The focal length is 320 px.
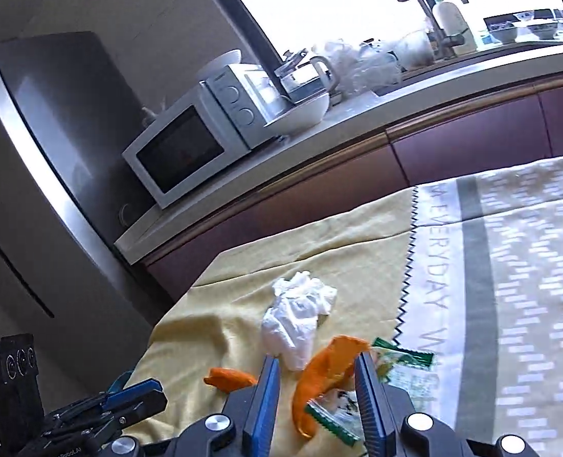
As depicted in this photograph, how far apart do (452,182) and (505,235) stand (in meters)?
0.109

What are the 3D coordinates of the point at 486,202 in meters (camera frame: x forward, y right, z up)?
(0.256, 0.194, 0.034)

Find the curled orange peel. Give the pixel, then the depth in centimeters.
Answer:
(320, 384), 17.6 centimeters

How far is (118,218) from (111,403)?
0.805 meters

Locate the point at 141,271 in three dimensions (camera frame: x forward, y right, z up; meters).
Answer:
(0.887, -0.428, -0.114)

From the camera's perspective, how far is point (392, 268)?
0.263m

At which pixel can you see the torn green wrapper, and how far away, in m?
[394, 368], 0.176 m

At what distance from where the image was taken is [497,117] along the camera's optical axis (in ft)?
1.557

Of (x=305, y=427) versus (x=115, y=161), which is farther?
(x=115, y=161)

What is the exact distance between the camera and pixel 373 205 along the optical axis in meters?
0.365

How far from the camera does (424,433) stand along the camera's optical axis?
60 millimetres

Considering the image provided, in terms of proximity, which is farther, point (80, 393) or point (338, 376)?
point (80, 393)

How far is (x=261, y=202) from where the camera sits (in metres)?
0.676

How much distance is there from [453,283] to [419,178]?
42.0 cm

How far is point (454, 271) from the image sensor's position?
0.216 metres

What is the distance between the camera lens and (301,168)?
625mm

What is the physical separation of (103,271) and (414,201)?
79.5 cm

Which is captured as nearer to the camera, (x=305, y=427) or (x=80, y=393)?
(x=305, y=427)

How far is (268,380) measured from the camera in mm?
98

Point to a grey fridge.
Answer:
(31, 164)
